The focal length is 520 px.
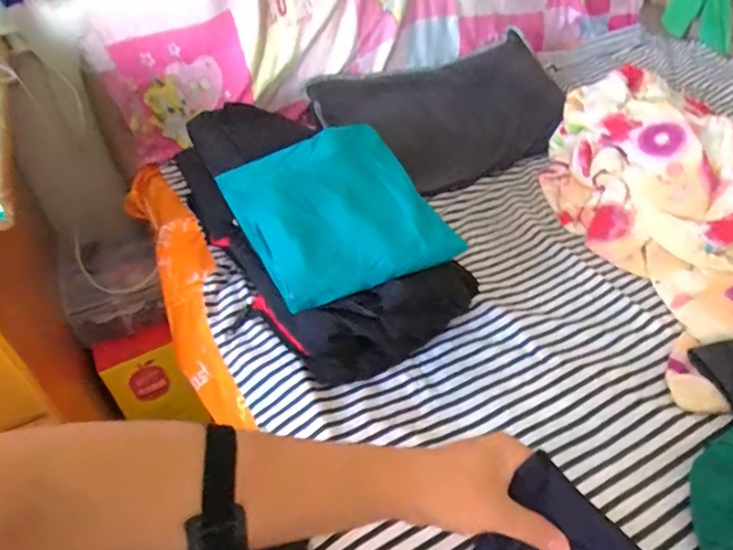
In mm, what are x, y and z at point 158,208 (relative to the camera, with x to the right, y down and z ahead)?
(-428, -136, 1067)

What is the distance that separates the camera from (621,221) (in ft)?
2.99

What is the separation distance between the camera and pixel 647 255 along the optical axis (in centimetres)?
87.1

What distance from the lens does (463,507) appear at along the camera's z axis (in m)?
0.38

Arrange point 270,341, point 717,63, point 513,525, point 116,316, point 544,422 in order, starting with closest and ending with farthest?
point 513,525 < point 544,422 < point 270,341 < point 116,316 < point 717,63

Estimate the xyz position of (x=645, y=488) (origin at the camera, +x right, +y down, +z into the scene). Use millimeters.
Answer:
(316, 242, 587)

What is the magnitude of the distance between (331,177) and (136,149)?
0.57 meters

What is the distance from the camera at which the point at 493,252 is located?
3.058ft

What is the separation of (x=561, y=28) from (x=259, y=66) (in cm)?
91.1

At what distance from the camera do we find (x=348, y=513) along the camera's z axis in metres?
0.36

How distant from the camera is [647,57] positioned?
1.42 m

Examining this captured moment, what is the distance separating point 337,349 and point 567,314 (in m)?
0.37

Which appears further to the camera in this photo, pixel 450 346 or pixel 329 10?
pixel 329 10

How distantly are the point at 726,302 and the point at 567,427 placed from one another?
1.122 feet

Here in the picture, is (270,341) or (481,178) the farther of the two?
(481,178)

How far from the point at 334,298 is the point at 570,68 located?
1.14 metres

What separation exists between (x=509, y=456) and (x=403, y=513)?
8.9 centimetres

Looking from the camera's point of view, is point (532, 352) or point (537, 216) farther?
point (537, 216)

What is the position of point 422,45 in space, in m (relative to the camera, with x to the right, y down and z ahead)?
(0.141, -0.577, 1.301)

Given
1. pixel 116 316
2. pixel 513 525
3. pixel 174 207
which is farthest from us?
pixel 174 207

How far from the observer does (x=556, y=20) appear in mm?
1451

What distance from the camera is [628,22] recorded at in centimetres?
154.3

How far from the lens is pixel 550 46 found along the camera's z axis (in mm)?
1530
